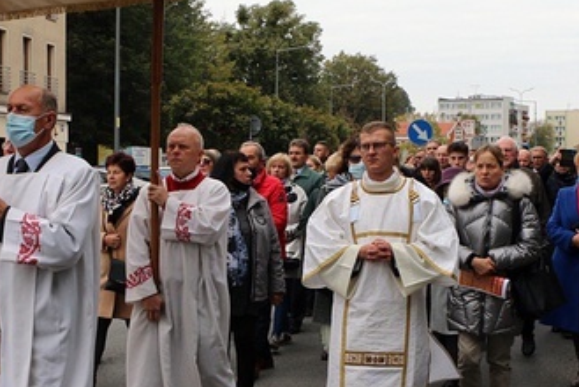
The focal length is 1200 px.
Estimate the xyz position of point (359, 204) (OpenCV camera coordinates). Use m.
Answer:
(0.37, 0.06, 6.31)

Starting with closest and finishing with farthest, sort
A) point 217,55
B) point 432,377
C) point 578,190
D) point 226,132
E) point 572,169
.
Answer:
1. point 432,377
2. point 578,190
3. point 572,169
4. point 226,132
5. point 217,55

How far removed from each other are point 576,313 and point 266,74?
67.2m

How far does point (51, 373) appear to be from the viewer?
487 cm

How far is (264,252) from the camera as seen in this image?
811cm

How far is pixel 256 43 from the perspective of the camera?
74351 mm

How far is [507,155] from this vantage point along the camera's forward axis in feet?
34.8

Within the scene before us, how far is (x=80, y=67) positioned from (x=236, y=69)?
914 inches

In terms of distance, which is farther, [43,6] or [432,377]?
[43,6]

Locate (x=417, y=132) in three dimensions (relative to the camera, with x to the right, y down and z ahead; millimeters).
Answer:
(2428, -1143, 22852)

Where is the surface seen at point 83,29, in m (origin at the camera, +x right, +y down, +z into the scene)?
(-8.83, -7.04, 51.95)

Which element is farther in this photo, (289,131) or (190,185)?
(289,131)

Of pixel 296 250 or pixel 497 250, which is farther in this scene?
pixel 296 250

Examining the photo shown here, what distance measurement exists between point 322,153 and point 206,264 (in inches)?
313

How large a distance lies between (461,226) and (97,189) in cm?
329

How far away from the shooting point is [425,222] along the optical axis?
6.23 meters

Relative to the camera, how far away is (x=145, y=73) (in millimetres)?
51467

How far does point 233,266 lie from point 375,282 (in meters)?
1.86

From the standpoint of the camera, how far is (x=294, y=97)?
7910 cm

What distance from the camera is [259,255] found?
8050 mm

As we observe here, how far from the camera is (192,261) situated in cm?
668

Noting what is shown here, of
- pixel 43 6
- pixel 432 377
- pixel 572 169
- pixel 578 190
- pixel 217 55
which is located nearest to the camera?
pixel 432 377

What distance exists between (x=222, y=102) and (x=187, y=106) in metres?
1.49
